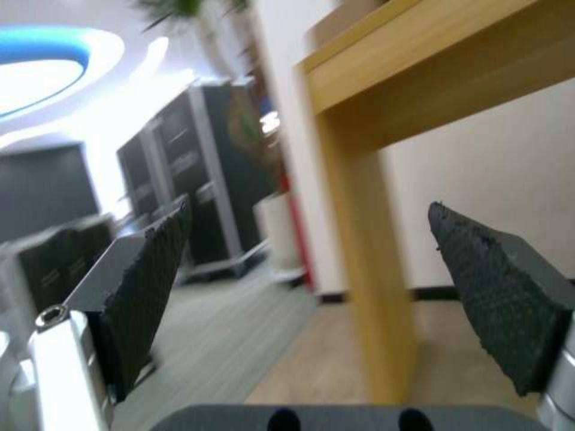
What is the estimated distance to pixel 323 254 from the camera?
1535 millimetres

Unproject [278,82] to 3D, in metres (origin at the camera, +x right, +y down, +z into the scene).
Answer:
(-0.053, -0.503, 1.457)

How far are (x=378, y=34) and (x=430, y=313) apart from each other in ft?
3.03

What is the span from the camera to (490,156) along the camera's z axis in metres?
1.04

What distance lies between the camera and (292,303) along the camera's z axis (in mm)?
1786

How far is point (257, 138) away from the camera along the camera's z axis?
192.1 centimetres

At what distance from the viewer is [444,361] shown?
3.066 feet

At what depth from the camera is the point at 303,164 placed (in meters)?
1.48

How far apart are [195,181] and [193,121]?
0.39m

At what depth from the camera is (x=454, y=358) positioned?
3.036ft

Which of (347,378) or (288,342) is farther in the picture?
(288,342)

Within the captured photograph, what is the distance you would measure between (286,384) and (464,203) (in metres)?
0.88

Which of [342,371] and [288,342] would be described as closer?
[342,371]

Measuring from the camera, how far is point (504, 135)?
1.00 metres

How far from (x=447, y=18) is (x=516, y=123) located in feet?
2.30

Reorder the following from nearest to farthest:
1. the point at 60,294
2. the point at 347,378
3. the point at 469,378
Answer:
the point at 469,378
the point at 347,378
the point at 60,294

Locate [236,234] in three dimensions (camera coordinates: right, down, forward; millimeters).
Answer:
(-462, 129, 2522)

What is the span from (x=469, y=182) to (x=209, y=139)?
193.0 cm

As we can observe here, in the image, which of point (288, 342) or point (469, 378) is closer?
point (469, 378)

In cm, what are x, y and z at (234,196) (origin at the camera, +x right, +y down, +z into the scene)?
(-48.3, -12.3, 255.4)

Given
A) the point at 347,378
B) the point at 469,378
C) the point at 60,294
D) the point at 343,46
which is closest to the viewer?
the point at 343,46

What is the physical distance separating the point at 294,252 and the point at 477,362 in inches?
44.89

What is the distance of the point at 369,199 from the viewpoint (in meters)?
0.82
